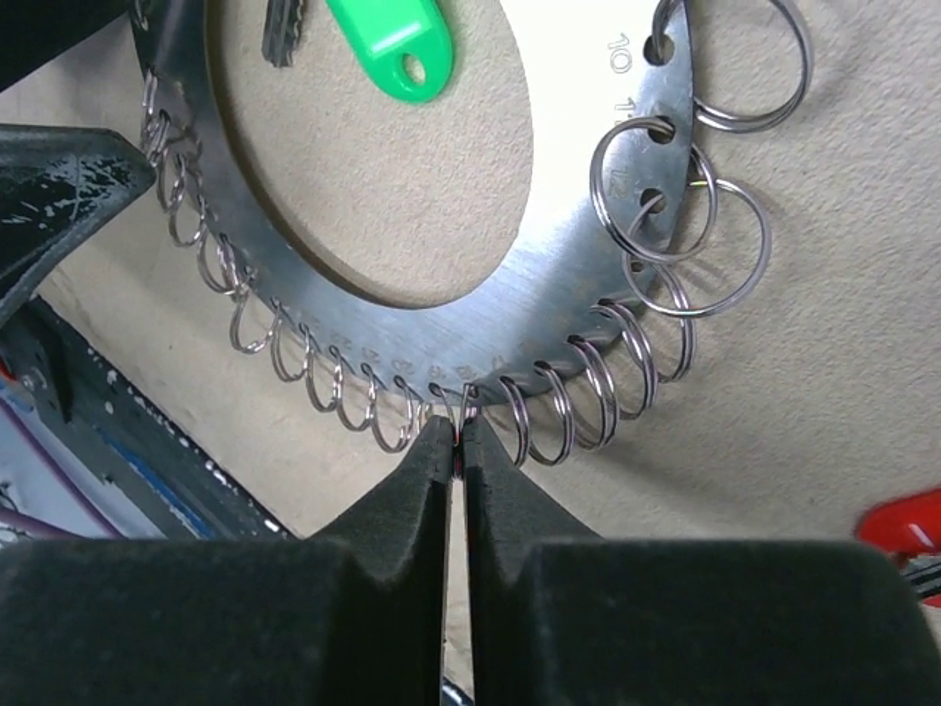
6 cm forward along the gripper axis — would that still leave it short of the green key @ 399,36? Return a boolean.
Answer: false
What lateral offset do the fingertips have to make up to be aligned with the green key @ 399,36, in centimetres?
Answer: left by 1.0
